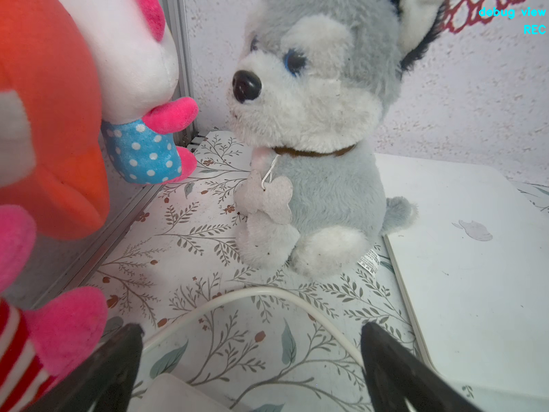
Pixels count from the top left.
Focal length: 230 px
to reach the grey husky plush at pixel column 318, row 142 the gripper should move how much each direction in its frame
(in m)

Approximately 0.039 m to the right, 0.054 m up and 0.089 m forward.

